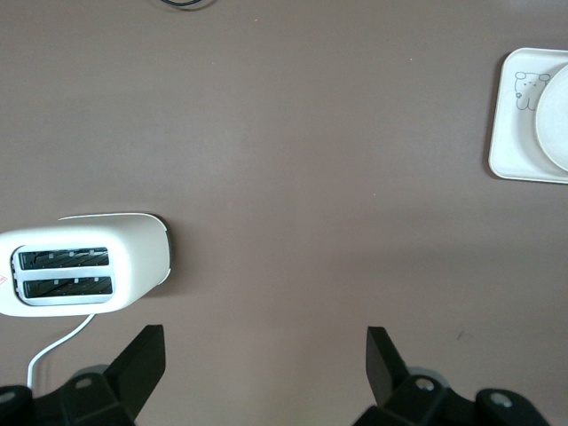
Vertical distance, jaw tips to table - 47cm
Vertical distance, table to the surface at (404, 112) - 0cm
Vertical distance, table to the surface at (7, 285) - 15cm
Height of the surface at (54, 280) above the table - 13cm
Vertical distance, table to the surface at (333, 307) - 0cm
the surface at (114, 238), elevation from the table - 15cm
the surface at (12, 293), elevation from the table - 15cm
